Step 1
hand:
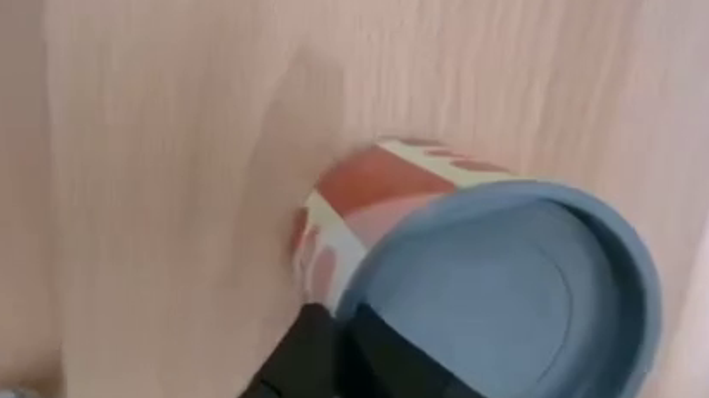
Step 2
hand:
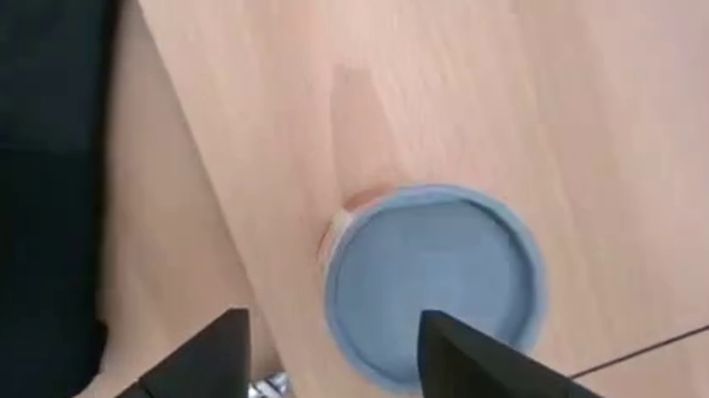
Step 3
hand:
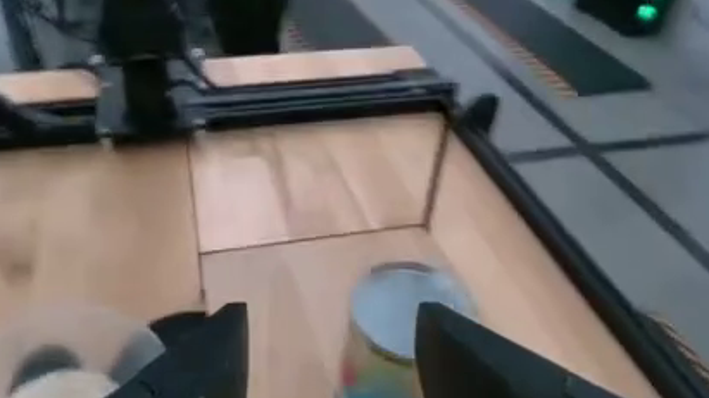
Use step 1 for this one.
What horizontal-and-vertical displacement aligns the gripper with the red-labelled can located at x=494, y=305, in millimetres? 31 millimetres right, 5 millimetres up
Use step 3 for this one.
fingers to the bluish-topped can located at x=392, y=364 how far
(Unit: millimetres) 199 millimetres
